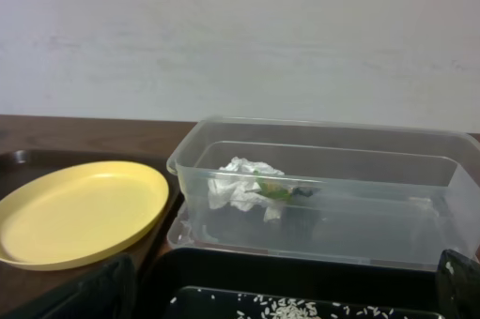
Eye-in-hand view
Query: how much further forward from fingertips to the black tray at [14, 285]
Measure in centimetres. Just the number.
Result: 13.0
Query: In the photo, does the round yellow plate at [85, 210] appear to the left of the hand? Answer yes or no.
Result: yes
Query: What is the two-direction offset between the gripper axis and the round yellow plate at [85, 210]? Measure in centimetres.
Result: left: 23.5 / down: 12.7
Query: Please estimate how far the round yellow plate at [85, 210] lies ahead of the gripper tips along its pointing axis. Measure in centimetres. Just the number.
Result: 23.6
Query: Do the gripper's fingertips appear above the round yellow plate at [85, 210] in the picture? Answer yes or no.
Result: no
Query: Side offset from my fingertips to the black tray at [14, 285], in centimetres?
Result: left: 24.0
